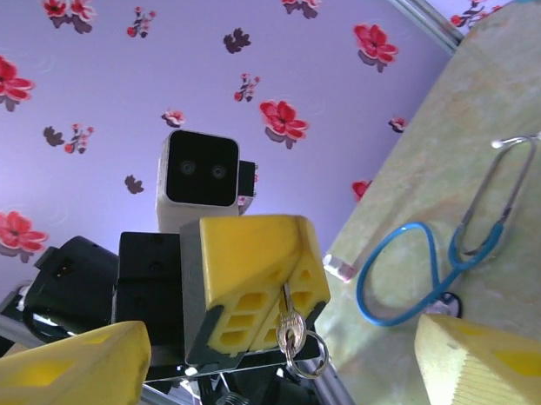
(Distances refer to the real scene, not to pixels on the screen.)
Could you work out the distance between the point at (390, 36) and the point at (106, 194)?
71.6 cm
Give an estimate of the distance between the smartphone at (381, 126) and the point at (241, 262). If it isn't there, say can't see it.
can't see it
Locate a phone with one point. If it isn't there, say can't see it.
can't see it
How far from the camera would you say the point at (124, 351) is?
8.1 cm
